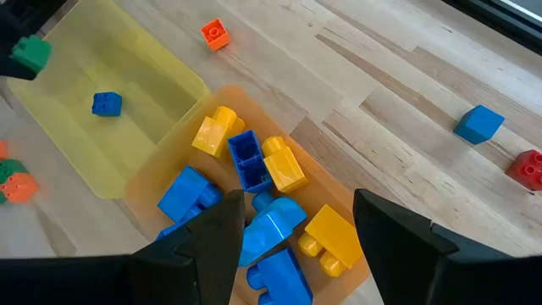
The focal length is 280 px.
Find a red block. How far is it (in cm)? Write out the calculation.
Pixel: (523, 170)
Edges: (523, 152), (523, 185)
Apparent size = 185 - 152 = 33 px
True size ≈ 3.6 cm
Depth = focal length · true size / apparent size = 280 · 3.6 / 33 = 30.5 cm
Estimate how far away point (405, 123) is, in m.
0.342
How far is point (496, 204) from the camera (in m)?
0.308
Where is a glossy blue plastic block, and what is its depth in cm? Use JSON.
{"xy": [281, 215], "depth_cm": 29.8}
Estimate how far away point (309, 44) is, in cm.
38.7
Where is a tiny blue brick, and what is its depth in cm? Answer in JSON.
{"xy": [478, 125], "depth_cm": 29.8}
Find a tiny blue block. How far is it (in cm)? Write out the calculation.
Pixel: (107, 100)
Edges: (107, 92), (107, 116)
Apparent size = 116 - 92 = 24 px
True size ≈ 3.5 cm
Depth = focal length · true size / apparent size = 280 · 3.5 / 24 = 40.8 cm
